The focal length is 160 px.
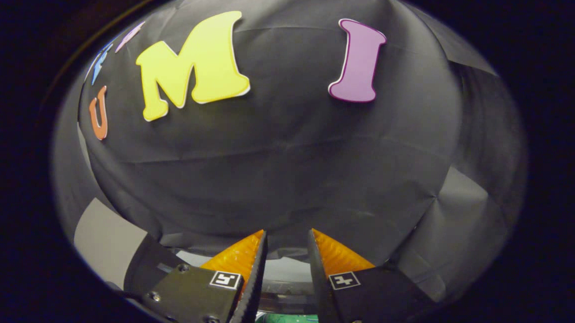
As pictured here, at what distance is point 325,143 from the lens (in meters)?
0.416

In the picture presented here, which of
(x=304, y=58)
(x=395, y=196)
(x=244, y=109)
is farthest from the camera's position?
(x=395, y=196)

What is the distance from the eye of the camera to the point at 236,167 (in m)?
0.465

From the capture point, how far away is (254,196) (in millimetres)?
528

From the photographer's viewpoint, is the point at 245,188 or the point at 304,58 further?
the point at 245,188

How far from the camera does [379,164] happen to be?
41.9 centimetres

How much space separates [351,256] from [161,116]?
56.7cm

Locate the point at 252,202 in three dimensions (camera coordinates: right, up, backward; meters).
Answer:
(-0.125, -0.166, -0.542)

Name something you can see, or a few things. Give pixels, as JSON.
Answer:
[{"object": "pale grey panel", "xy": [104, 239]}]

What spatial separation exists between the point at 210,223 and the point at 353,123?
0.704m

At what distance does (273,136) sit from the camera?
1.338ft

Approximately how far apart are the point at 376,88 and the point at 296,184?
1.287ft

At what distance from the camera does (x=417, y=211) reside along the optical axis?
0.402 meters

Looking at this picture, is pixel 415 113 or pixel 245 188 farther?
pixel 245 188

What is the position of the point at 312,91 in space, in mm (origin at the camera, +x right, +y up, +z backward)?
(55, 186, -337)

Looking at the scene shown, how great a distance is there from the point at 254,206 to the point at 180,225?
0.476 m

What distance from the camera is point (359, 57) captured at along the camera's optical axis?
266mm

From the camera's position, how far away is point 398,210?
17.42 inches
